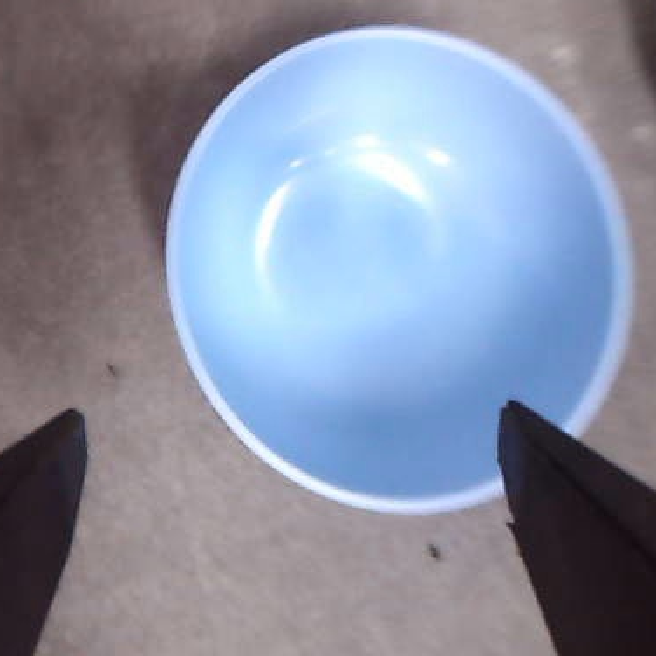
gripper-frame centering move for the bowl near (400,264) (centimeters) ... right: 3.5, down: 3.4
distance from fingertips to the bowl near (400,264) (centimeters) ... 15.7
